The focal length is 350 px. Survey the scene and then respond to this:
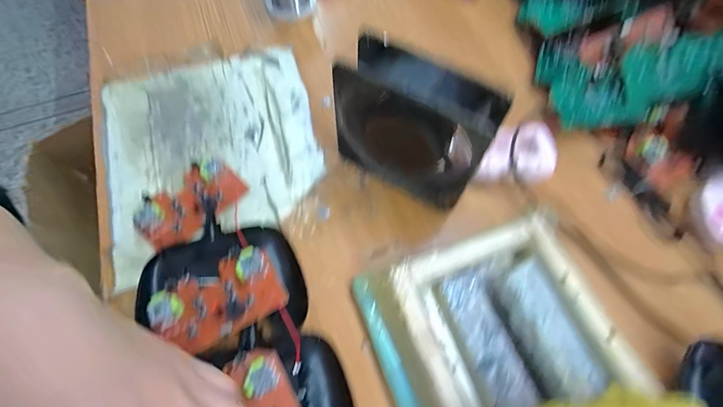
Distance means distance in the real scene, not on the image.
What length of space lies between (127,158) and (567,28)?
481mm

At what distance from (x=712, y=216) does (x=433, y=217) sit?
243 millimetres

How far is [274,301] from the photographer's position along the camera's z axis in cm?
25.6

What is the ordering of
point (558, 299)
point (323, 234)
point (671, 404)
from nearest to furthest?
point (671, 404)
point (558, 299)
point (323, 234)

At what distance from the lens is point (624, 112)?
1.136ft

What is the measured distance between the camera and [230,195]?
0.312m

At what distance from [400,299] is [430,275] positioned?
2.9 cm

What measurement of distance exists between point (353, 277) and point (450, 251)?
0.273 ft

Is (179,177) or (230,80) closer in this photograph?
(179,177)

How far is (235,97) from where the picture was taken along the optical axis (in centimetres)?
36.7

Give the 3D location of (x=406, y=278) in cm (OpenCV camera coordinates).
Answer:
(3.2, 5.4, 24.7)

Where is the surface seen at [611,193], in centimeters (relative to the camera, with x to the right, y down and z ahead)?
(24.0, -1.0, 33.4)

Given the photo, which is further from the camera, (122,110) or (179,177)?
(122,110)

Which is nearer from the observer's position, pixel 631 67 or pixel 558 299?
pixel 558 299

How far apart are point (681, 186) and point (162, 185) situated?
0.486 metres

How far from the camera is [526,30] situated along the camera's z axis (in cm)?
41.9

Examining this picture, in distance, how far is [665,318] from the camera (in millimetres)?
285

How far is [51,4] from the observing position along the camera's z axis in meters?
1.486

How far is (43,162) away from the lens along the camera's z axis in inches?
32.14

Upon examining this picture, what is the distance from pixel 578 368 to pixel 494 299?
0.212 ft

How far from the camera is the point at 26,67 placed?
1.341 meters

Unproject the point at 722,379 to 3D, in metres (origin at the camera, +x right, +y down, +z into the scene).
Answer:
(0.253, 0.123, 0.242)

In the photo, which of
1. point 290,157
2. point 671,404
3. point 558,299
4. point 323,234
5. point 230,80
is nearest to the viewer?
point 671,404
